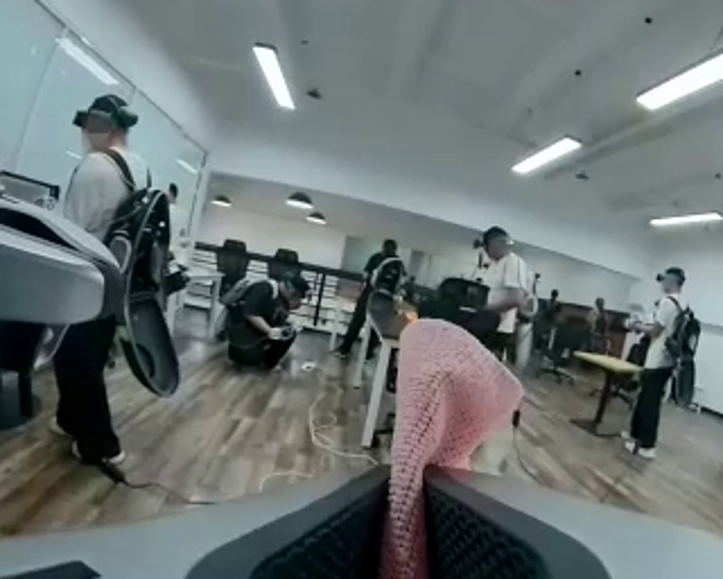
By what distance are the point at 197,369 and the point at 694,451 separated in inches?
192.12

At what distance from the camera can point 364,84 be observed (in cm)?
423.1

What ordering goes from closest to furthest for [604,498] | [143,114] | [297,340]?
1. [604,498]
2. [143,114]
3. [297,340]

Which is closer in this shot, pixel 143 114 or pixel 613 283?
pixel 143 114

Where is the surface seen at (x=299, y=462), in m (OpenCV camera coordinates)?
(-0.364, 0.953, 1.792)

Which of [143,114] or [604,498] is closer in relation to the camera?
[604,498]

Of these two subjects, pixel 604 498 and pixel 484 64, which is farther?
pixel 484 64

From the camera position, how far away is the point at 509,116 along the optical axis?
3.921m

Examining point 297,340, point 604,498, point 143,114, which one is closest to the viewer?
point 604,498

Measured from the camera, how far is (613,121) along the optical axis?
315.9 cm

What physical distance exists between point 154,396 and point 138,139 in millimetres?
2584

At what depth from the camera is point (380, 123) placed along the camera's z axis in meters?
4.817

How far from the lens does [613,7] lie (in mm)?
1863

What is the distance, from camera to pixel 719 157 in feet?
8.467

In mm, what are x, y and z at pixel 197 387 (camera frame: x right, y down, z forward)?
(-1250, 728, 2474)

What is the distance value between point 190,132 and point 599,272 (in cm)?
669.0

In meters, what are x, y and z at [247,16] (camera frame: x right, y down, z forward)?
(-1.297, -2.872, 3.095)

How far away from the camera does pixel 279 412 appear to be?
2.368 meters

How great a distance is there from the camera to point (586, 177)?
366.2 cm

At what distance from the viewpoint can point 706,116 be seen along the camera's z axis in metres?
2.190

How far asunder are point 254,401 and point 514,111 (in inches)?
169.83

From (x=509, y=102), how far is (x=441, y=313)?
3.308m

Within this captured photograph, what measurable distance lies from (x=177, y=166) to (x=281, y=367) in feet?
9.394
